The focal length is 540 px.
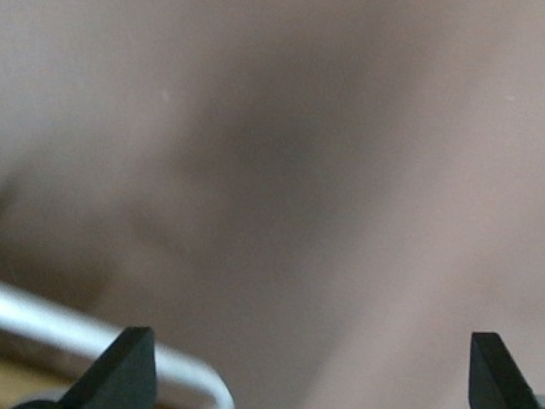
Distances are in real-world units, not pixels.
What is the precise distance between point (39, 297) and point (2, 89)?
134 mm

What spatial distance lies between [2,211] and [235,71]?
0.563 feet

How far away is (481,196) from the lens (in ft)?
1.532

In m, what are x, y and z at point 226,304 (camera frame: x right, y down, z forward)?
(-0.033, 0.074, 0.412)

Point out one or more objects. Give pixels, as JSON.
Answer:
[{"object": "handle", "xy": [50, 325]}]

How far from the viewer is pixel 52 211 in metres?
0.359

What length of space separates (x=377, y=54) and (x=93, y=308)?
275mm

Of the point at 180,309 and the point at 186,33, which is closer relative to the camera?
the point at 186,33

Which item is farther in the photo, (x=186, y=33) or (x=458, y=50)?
(x=458, y=50)

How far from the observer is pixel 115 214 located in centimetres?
37.2

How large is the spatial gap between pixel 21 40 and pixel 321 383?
0.335 m

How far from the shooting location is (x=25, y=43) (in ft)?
1.091

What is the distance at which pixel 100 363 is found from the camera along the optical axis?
138 millimetres

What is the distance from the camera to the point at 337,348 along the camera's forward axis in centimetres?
45.3

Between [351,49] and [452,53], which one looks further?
[452,53]

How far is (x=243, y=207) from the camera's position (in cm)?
39.9

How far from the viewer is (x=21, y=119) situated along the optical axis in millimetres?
342

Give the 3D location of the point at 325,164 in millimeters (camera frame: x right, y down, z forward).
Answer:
(41, -31, 412)
